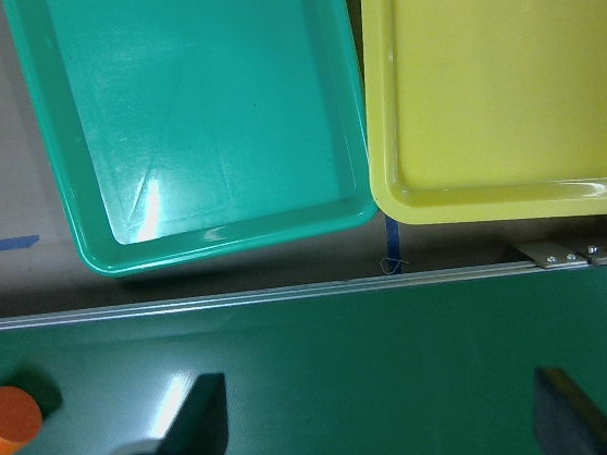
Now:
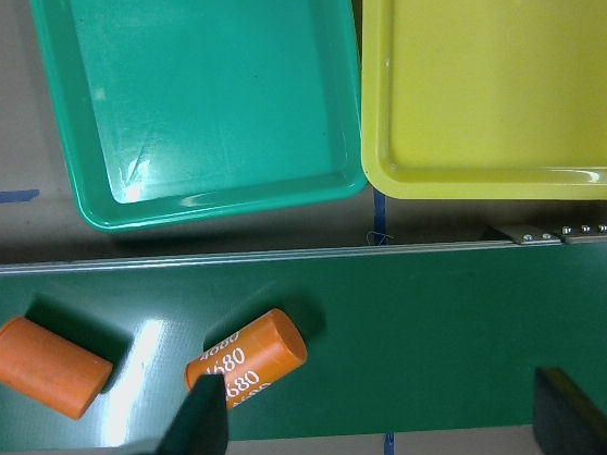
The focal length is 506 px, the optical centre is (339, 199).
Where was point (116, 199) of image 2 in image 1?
[119, 241]
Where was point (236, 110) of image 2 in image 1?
[236, 141]
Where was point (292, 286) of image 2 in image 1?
[305, 326]
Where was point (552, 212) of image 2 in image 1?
[574, 227]
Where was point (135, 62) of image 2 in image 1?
[128, 98]
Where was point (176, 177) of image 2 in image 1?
[179, 214]
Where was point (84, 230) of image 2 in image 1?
[87, 274]
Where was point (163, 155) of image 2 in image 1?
[164, 191]
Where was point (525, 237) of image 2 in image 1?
[549, 260]
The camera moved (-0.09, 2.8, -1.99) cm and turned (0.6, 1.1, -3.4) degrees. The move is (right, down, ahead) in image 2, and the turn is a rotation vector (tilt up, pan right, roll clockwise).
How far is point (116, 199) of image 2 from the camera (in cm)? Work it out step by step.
In image 1: (119, 241)
Lens distortion: small
Corrected for the turn = (119, 241) rotated by (-0.6, -1.1, 3.4) degrees = (105, 233)
Shift in y = 233 - 199 = 34 px
Pixels from centre = 233 - 199 = 34 px
Depth = (focal length · move down - pixels from centre · move ahead) / shift = (506 · 2.8 - 34 · (-1.99)) / 34 = (1416.8 - (-67.66)) / 34 = 1484.46 / 34 = 43.7 cm
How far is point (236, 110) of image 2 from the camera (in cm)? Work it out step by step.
In image 1: (236, 141)
Lens distortion: small
Corrected for the turn = (236, 141) rotated by (-0.6, -1.1, 3.4) degrees = (229, 140)
Shift in y = 140 - 110 = 30 px
Pixels from centre = 140 - 199 = -59 px
Depth = (focal length · move down - pixels from centre · move ahead) / shift = (506 · 2.8 - (-59) · (-1.99)) / 30 = (1416.8 - 117.41) / 30 = 1299.39 / 30 = 43.3 cm
